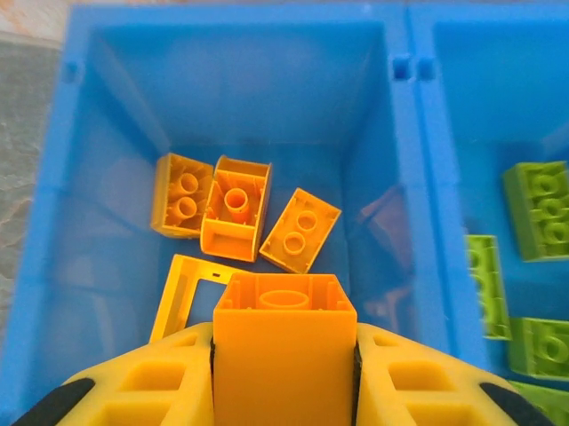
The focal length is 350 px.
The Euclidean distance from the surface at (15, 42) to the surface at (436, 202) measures 35 cm.
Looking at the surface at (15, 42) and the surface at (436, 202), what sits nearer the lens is the surface at (436, 202).
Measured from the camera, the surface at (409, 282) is 13 cm away.
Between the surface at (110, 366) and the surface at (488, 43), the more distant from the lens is the surface at (488, 43).
